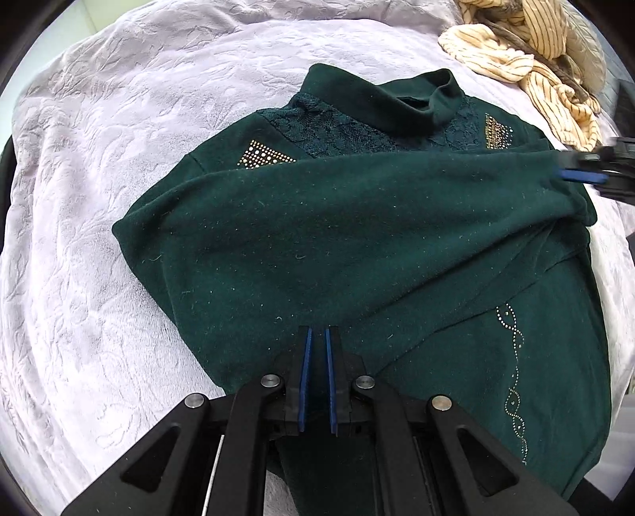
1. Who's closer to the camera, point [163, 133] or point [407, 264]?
point [407, 264]
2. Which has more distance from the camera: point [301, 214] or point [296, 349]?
point [301, 214]
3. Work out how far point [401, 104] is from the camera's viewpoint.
134 mm
